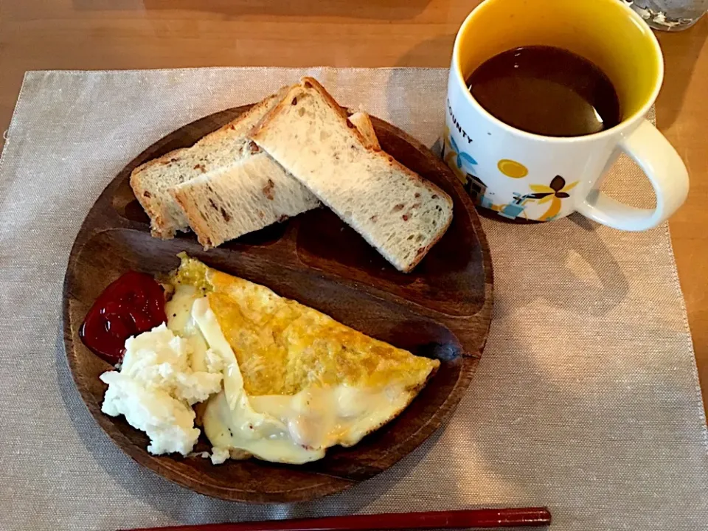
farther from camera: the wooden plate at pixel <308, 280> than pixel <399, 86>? nope
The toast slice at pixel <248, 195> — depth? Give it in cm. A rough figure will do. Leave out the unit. 56
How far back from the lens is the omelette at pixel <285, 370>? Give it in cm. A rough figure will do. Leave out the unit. 54
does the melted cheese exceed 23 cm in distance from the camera yep
